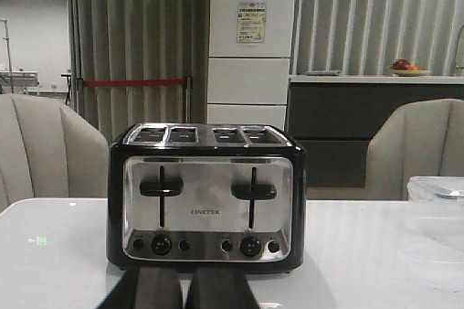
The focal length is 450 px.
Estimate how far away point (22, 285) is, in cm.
56.8
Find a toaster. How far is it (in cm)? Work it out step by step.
Pixel: (202, 194)
Endpoints: (107, 195), (304, 199)
Size in pixels = sqrt((304 - 107)^2 + (199 - 195)^2) = 197 px
Real size ≈ 24.9 cm
Depth = focal length * real size / size in pixels = 450 * 24.9 / 197 = 56.9 cm
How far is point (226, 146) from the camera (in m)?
0.557
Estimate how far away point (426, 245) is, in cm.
71.8
